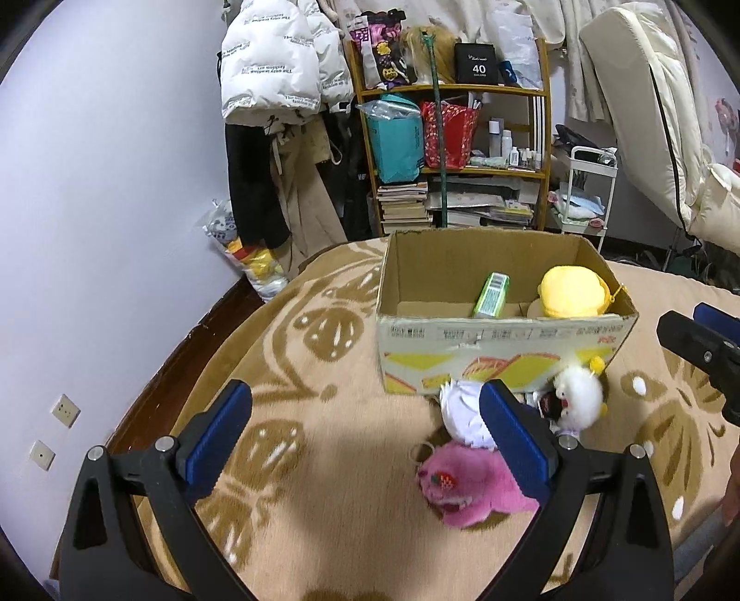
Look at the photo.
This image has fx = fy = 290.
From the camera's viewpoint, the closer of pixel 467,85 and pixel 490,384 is pixel 490,384.
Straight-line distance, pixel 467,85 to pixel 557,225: 0.61 metres.
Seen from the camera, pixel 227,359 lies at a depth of 0.44 metres.
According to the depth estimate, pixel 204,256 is 1.01 metres from the camera.
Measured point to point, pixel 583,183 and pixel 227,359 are 1.36 metres apart.
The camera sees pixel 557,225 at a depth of 0.88 metres.
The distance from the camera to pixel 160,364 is 0.87 metres.
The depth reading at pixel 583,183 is 0.86 metres.
